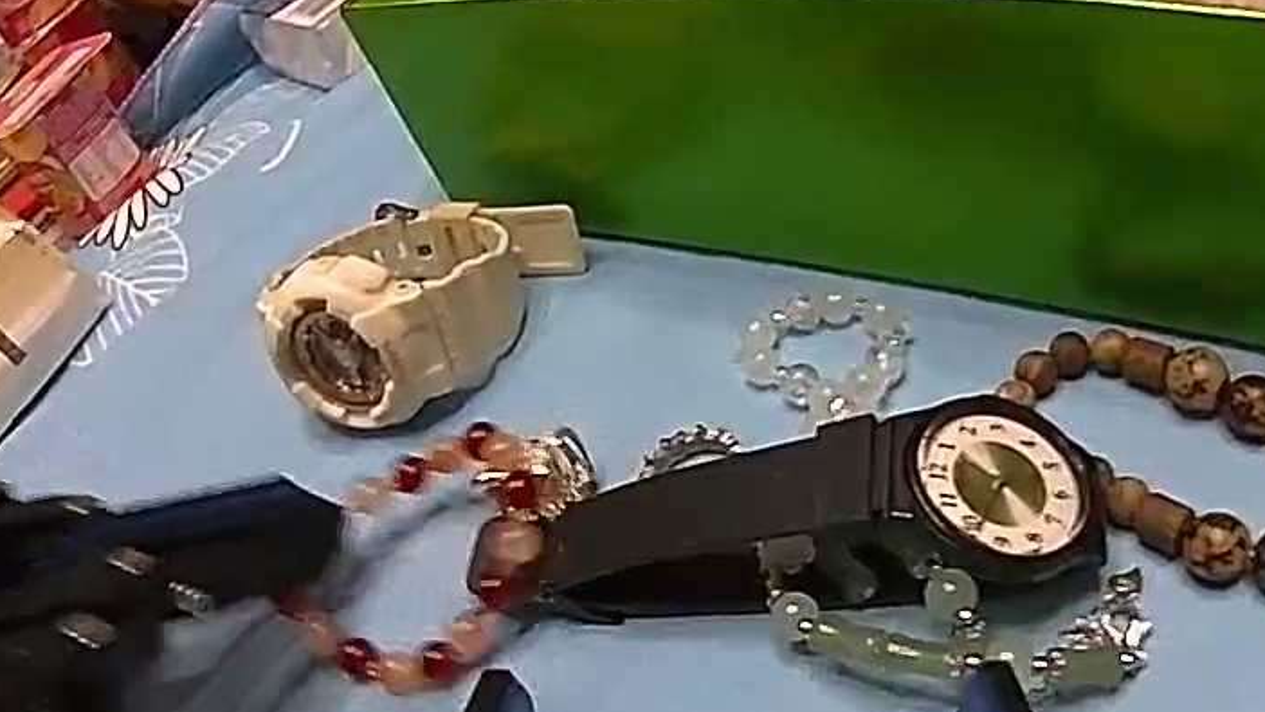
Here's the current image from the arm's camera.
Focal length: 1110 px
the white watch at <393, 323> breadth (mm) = 83
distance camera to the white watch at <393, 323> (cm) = 23.5
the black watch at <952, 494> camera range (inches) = 6.6
